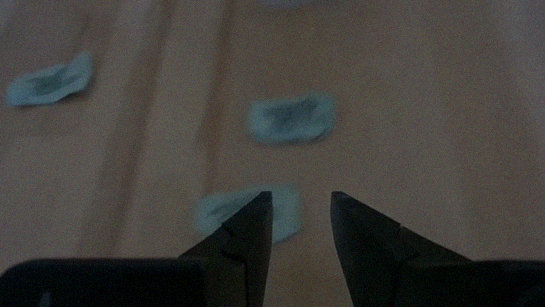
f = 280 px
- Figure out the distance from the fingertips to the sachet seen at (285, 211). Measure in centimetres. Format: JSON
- {"value_cm": 4.3}
